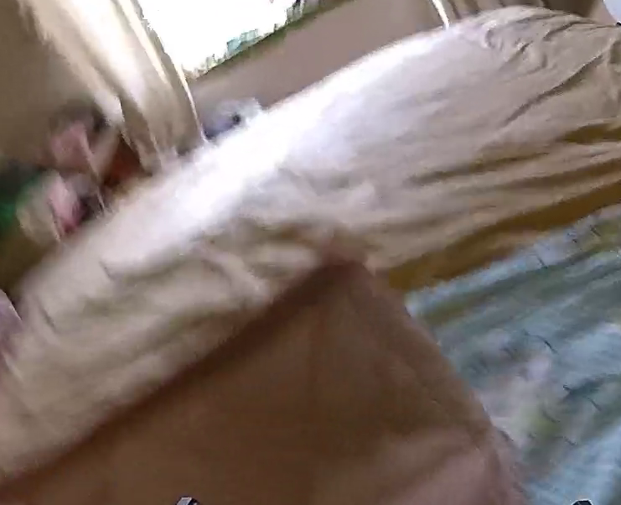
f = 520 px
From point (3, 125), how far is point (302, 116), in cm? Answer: ~228.6 centimeters
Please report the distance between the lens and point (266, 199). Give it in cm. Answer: About 79.7 centimeters from the camera.
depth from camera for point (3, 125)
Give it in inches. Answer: About 101.1 inches from the camera.
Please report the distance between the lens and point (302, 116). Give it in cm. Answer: 119.7 centimeters, roughly.
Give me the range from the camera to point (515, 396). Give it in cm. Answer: Estimated at 26.2 centimeters.
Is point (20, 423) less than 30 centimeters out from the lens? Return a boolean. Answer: False
